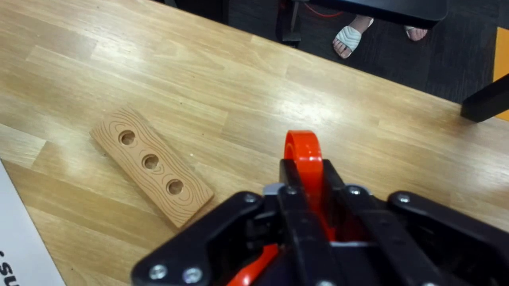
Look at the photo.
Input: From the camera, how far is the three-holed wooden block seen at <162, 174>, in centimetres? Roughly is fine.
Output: 23 cm
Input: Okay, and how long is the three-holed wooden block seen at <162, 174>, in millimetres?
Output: 110 mm
